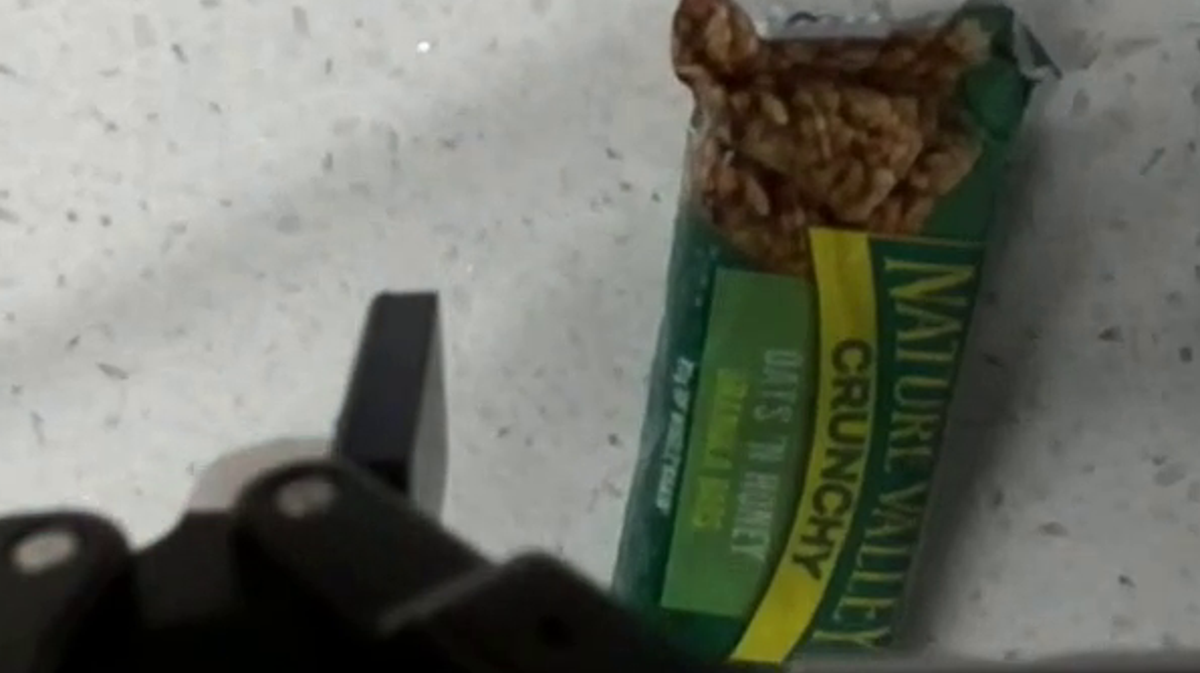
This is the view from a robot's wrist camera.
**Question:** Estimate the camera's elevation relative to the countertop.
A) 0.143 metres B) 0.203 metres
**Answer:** B)

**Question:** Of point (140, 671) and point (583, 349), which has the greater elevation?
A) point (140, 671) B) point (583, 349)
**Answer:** A)

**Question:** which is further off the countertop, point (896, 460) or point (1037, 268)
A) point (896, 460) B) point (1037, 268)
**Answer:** A)

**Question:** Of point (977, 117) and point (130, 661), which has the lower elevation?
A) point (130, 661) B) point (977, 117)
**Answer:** B)

